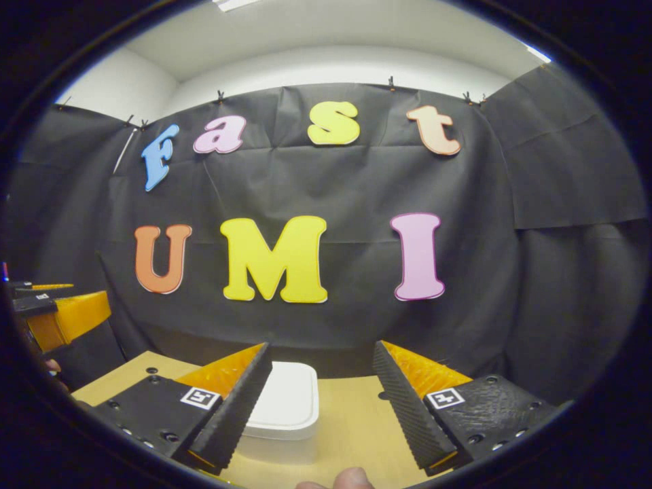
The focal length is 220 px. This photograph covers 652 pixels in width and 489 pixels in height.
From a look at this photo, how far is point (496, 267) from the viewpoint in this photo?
22.62 inches

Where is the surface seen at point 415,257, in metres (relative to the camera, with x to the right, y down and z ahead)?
(0.274, 0.044, 0.618)

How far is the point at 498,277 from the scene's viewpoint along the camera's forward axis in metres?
0.57

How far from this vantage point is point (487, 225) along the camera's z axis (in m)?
0.59

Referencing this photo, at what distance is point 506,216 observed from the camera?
57.6cm

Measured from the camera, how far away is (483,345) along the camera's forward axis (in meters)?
0.56

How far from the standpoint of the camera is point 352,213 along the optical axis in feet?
2.21

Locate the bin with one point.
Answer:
(288, 407)

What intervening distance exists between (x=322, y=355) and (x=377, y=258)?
0.40m

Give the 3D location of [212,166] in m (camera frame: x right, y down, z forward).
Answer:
(-0.444, -0.351, 0.715)

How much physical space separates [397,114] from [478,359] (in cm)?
114.6

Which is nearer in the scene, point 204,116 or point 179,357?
point 179,357

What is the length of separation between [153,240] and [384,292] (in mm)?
896

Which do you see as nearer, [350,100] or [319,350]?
[319,350]

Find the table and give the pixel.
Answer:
(357, 414)

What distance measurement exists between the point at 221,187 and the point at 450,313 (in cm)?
94.8

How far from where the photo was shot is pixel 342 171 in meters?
0.70

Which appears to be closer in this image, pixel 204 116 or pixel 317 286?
pixel 317 286

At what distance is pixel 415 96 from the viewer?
0.69 m
